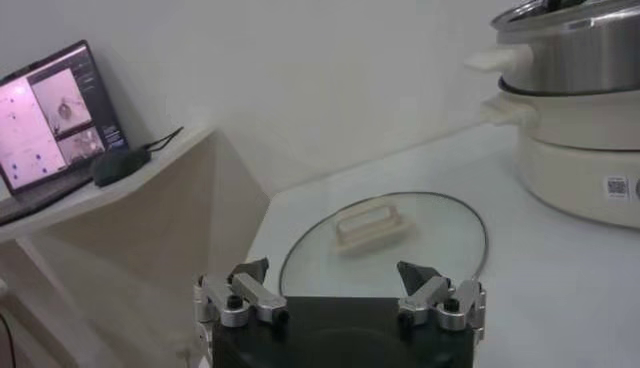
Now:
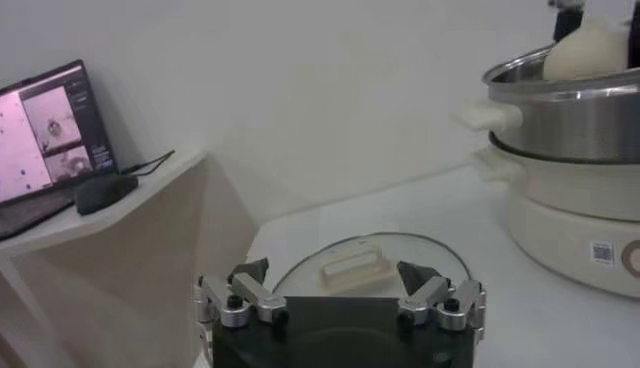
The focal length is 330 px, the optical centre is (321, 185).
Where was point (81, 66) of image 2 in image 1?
[85, 46]
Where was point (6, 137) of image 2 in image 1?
[18, 122]
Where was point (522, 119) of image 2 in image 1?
[533, 56]
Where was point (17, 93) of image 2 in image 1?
[25, 78]
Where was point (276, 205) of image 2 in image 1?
[286, 176]
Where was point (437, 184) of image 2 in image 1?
[446, 144]
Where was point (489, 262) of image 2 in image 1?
[502, 210]
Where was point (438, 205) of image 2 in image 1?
[448, 164]
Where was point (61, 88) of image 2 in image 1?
[67, 70]
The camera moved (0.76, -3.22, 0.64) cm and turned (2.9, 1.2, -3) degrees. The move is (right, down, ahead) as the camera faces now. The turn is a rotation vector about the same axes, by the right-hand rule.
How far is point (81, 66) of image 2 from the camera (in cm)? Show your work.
In image 1: (85, 46)
Lens distortion: small
With the camera's turn undone = (85, 46) rotated by (-2.9, -1.2, 3) degrees = (87, 51)
Disparity in y = 51 − 66 = -15 px
Pixels from centre = 51 − 185 = -134 px
Depth = (focal length × move down − pixels from centre × move ahead) / disparity = (330 × (-3.22) − (-134) × 0.64) / (-15) = (-1062.6 − (-85.76)) / (-15) = -976.84 / (-15) = 65.1 cm
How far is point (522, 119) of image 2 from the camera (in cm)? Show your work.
In image 1: (533, 56)
Lens distortion: small
With the camera's turn undone = (533, 56) rotated by (-2.9, -1.2, 3) degrees = (526, 87)
Disparity in y = 87 − 119 = -32 px
Pixels from centre = 87 − 185 = -98 px
Depth = (focal length × move down − pixels from centre × move ahead) / disparity = (330 × (-3.22) − (-98) × 0.64) / (-32) = (-1062.6 − (-62.72)) / (-32) = -999.88 / (-32) = 31.2 cm
